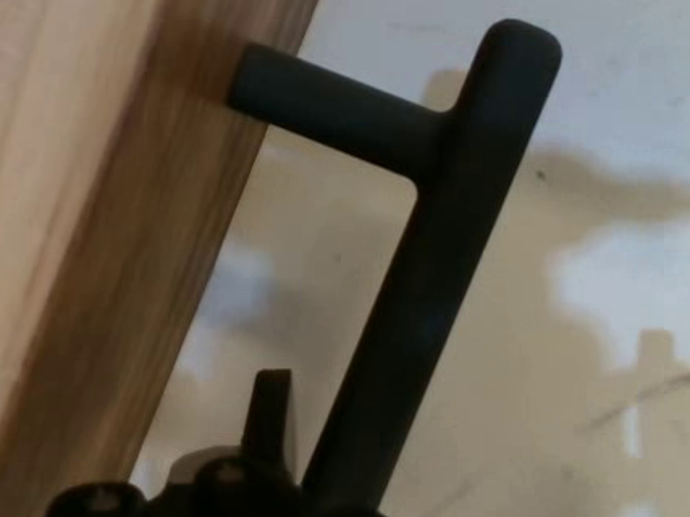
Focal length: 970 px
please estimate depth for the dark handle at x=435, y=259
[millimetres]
Maybe 167 millimetres.

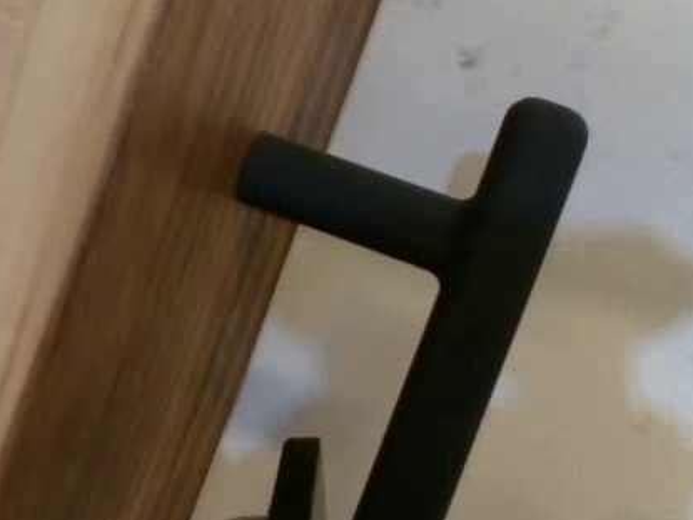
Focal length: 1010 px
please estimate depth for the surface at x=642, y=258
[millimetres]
Maybe 234 millimetres.

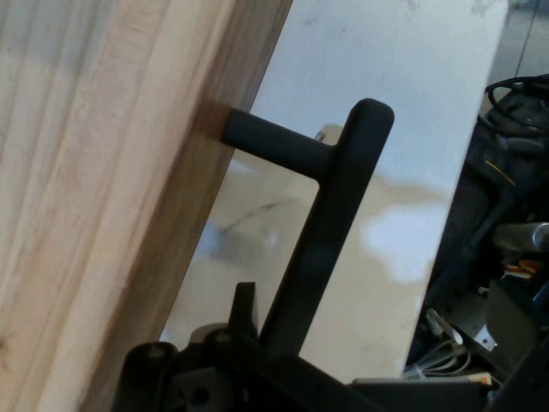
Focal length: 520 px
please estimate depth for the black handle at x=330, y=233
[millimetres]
Maybe 167 millimetres.

